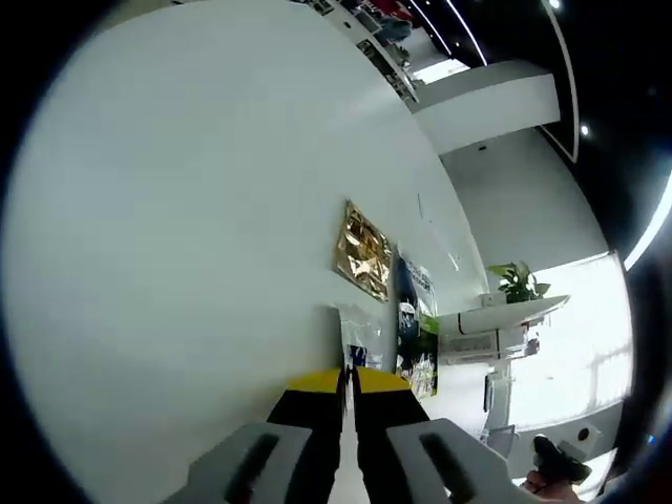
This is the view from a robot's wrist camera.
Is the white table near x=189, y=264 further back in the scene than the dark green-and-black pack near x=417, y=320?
no
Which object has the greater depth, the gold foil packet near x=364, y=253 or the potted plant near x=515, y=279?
potted plant
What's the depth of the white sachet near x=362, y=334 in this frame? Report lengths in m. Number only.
0.146
